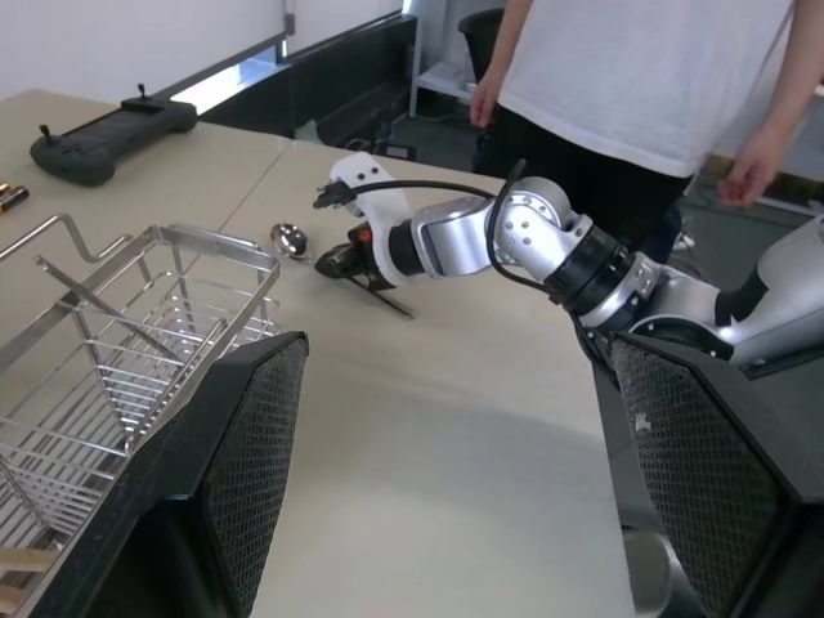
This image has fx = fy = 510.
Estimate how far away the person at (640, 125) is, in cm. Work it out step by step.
Physical size ≈ 52.1 cm
Opposite edges: (477, 125), (796, 125)
Apparent size = 796 - 477 = 319 px
Distance from the camera = focal length × physical size / apparent size = 510 × 52.1 / 319 = 83.3 cm
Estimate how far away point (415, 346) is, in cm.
44.5
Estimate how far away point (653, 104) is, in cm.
82.2
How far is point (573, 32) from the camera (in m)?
0.82
